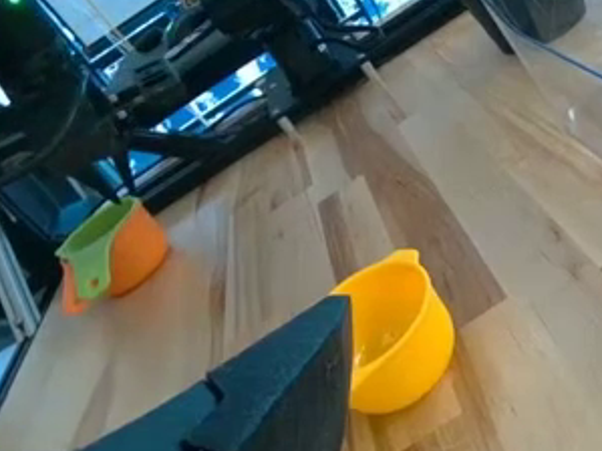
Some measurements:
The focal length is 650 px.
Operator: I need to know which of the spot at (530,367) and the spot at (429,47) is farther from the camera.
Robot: the spot at (429,47)
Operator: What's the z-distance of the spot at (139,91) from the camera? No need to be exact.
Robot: approx. 0.57 m
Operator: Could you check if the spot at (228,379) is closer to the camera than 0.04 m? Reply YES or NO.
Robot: NO
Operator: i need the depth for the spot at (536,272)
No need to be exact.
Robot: approx. 0.32 m
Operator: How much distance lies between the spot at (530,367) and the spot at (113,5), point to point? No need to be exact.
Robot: approx. 3.33 m
